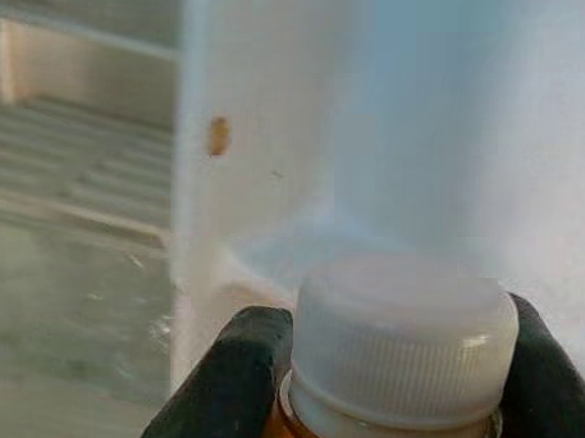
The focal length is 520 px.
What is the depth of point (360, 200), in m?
0.21
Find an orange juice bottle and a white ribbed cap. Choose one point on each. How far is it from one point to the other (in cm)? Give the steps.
Orange juice bottle: at (387, 420), depth ≈ 6.1 cm
White ribbed cap: at (406, 337), depth ≈ 5.9 cm
Difference across the image ≈ 1.0 cm
Depth difference = 6.1 - 5.9 = 0.2 cm
Straight-line distance = √(difference across the image² + depth difference²) = √(1.0² + 0.2²) = 1.0 cm
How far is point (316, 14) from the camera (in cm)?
16.8
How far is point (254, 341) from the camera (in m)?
0.07
